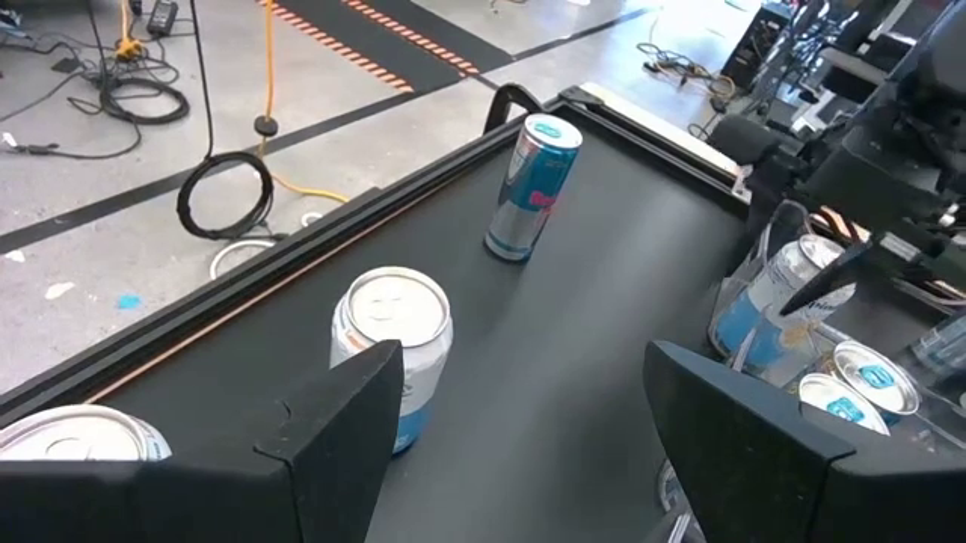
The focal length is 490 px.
In real life, the blue-tabbed can located at x=548, y=142 is about 0.141 m long.
The true width of the blue-tabbed can located at x=548, y=142 is 0.051 m.
Of the pair the blue-tabbed can located at x=548, y=142 and the silver can located at x=394, y=303, the one farther out is the blue-tabbed can.
A straight line from the blue-tabbed can located at x=548, y=142 to the silver can located at x=394, y=303 would be 0.222 m long.
